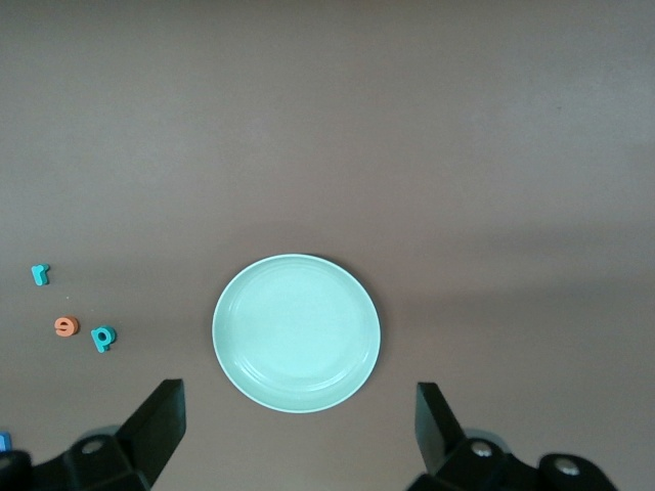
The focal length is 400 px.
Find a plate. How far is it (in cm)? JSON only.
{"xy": [297, 326], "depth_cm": 48.4}
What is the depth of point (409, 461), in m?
0.509
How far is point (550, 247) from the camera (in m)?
0.450
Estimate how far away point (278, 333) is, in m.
0.487
